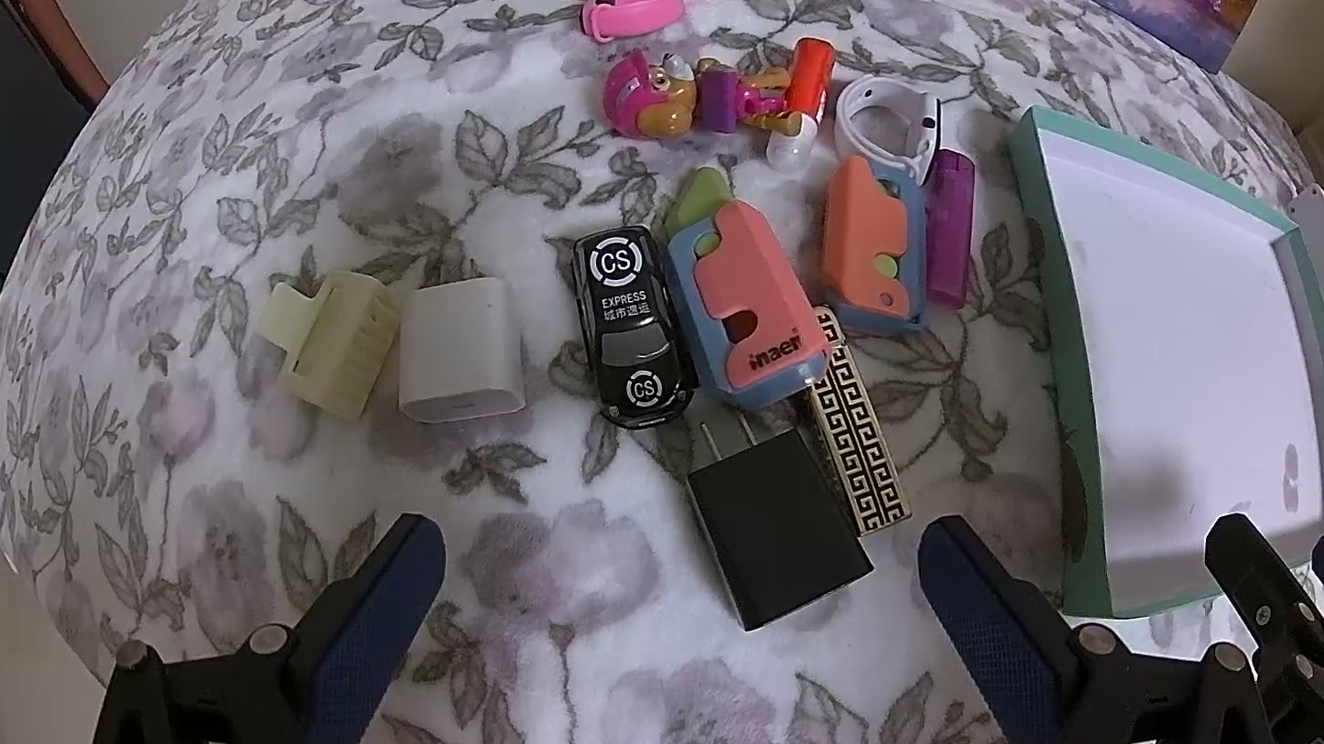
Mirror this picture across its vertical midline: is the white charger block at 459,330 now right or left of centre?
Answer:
right
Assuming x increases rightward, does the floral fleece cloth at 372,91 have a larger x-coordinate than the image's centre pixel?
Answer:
no
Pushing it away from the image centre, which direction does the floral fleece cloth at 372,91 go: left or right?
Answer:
left
